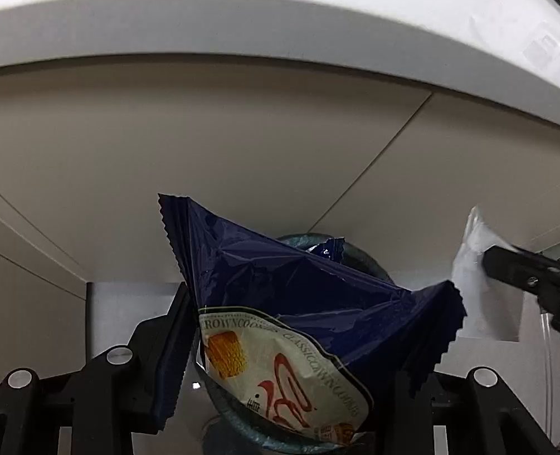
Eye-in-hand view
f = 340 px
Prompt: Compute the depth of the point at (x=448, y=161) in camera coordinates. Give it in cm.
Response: 32.6cm

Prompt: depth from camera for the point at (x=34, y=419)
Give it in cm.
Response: 5.2cm

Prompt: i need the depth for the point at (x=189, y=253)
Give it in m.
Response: 0.094m

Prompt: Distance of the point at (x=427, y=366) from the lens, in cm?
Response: 6.6cm

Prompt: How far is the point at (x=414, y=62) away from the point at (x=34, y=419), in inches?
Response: 8.7in

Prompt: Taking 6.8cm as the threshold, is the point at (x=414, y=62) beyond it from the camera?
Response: Yes

